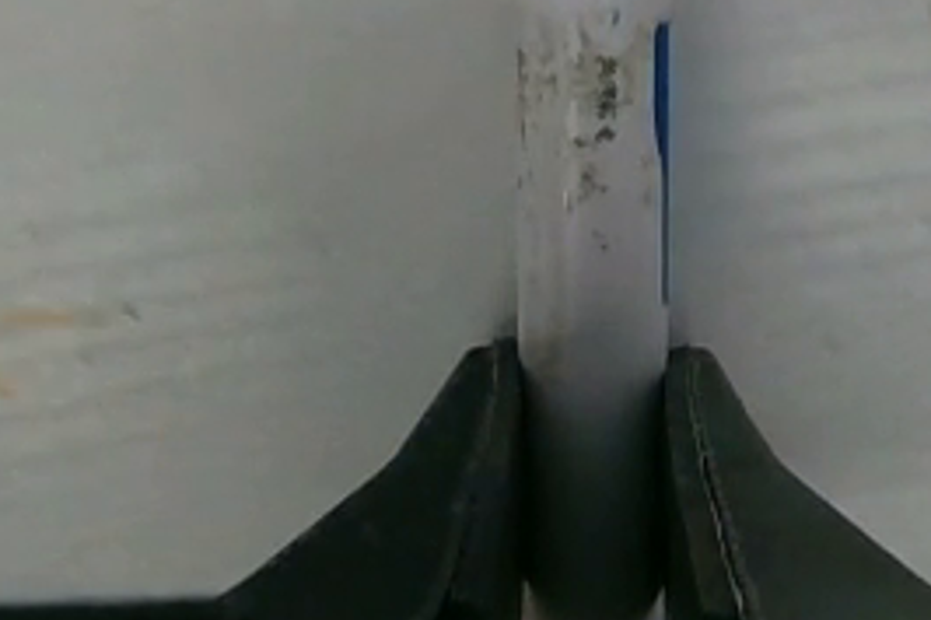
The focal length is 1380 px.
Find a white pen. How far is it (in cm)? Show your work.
Location: (596, 1)
Edges: (519, 329), (666, 329)
Size in pixels = 666 - 519 = 147 px
Actual size ≈ 1.4 cm
Depth = focal length · actual size / size in pixels = 1380 · 1.4 / 147 = 13.1 cm
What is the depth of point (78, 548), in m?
0.156
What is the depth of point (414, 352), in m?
0.150
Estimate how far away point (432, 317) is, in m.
0.149
